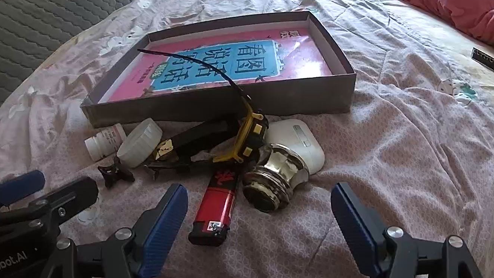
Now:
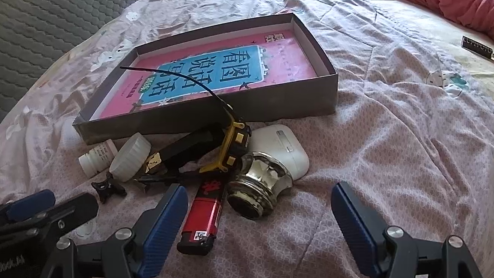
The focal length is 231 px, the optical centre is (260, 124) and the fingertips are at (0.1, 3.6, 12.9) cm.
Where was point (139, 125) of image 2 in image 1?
[150, 111]
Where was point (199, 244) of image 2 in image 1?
[213, 234]
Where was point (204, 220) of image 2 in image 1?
[218, 210]
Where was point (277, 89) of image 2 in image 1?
[294, 84]
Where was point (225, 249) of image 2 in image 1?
[238, 241]
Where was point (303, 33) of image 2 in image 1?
[320, 32]
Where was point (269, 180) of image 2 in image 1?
[287, 173]
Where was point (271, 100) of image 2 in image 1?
[288, 94]
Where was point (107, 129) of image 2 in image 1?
[116, 113]
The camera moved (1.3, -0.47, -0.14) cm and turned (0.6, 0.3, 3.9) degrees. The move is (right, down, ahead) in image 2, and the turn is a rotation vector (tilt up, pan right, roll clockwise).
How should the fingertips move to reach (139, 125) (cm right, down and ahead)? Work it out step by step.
Same point in image 1: (150, 111)
Lens distortion: too large to triangulate
Depth ≈ 21.3 cm
Right of the camera ≈ -12.4 cm
Down from the camera ≈ 0.1 cm
Offset = (right, down, depth) − fingertips = (-12.4, 0.1, 21.3) − (0.1, 3.6, 12.9) = (-12.5, -3.5, 8.4) cm
If I closed now, would that point be between the fingertips? no
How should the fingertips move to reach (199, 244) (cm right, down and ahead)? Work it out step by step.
Same point in image 1: (213, 234)
Lens distortion: too large to triangulate
Depth ≈ 12.3 cm
Right of the camera ≈ -3.7 cm
Down from the camera ≈ 7.2 cm
Offset = (right, down, depth) − fingertips = (-3.7, 7.2, 12.3) − (0.1, 3.6, 12.9) = (-3.8, 3.6, -0.6) cm
If I closed now, would that point be between the fingertips? no
